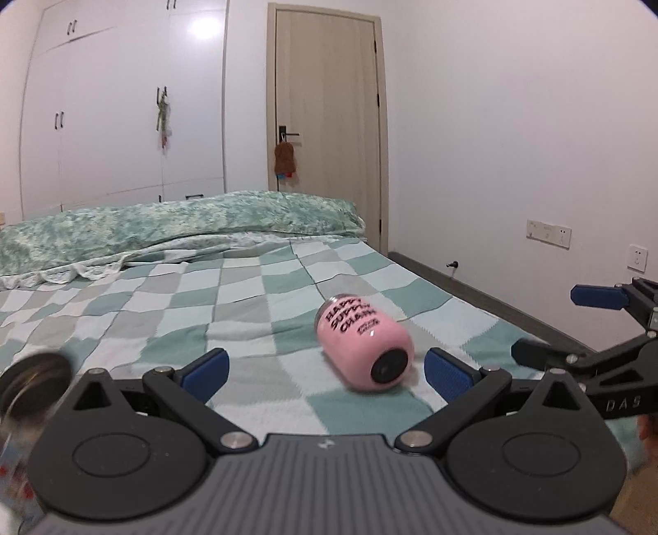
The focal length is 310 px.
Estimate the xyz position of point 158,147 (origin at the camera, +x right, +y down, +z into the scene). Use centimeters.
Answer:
(-116.2, -85.3, 172.7)

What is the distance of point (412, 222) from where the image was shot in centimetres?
215.2

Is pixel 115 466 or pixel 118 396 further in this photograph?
pixel 118 396

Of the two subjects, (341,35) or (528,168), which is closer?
(528,168)

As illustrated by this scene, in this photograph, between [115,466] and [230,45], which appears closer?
[115,466]

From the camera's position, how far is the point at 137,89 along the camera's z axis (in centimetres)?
153.4

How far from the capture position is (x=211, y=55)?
1.634m

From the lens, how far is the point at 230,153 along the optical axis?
1.913 metres

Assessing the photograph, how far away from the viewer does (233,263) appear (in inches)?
31.01

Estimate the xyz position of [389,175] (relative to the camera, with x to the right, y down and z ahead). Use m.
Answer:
(0.474, -0.779, 2.325)

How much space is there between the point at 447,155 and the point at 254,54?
1.500 metres

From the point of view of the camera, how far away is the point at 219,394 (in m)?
0.304

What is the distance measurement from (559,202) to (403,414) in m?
1.262

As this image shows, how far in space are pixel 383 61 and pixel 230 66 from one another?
3.895ft

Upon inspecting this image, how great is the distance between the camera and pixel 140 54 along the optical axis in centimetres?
144.5

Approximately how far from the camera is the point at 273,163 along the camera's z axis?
2.015 meters

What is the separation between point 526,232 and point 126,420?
61.07 inches

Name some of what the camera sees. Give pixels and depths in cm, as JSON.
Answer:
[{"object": "green quilt", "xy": [177, 224], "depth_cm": 86.9}, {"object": "pink cup", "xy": [364, 345], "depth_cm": 29.5}, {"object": "checkered bedspread", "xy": [255, 296], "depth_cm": 57.6}]
